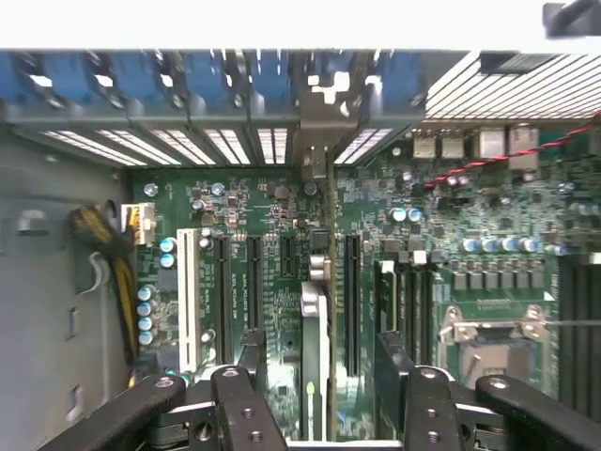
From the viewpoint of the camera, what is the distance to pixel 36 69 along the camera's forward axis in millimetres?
114

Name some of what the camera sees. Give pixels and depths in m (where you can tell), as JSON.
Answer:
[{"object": "gpu", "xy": [315, 319]}, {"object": "green motherboard", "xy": [244, 207], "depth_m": 0.234}, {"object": "processor socket", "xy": [488, 338], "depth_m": 0.241}]

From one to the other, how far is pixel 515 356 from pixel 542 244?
7.6cm

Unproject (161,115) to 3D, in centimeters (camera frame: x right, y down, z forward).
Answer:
(-4.7, -3.9, 12.5)

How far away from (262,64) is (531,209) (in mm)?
214

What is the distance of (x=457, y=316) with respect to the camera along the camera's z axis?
9.48 inches

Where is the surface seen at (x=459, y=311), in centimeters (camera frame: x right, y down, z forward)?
(10.5, 5.3, 24.1)

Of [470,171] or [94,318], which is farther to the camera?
[470,171]

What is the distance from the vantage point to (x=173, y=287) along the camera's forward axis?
0.748ft

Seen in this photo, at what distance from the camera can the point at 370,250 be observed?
0.780 ft

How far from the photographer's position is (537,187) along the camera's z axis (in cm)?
24.3

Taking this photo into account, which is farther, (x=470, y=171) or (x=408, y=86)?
(x=470, y=171)

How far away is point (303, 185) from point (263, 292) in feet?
0.24

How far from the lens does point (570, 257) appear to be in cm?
24.0

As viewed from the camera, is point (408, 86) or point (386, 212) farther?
point (386, 212)

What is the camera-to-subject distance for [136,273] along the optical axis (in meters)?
0.23

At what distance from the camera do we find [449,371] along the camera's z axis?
24.0 centimetres

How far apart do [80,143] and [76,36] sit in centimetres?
8.4
